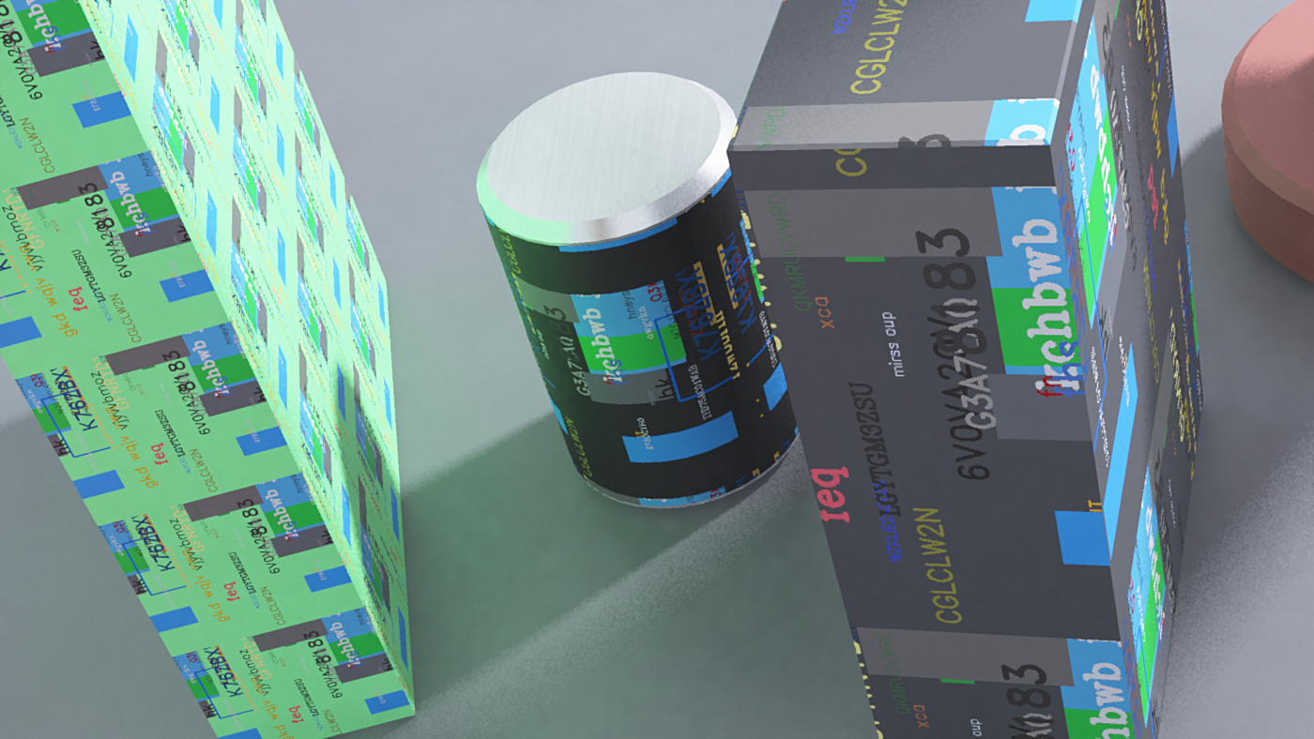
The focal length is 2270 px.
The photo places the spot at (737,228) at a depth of 61.6 cm.
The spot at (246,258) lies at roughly 57.0 cm from the camera.
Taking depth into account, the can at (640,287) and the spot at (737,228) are 3.3 cm apart.
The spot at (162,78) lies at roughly 53.1 cm from the camera.
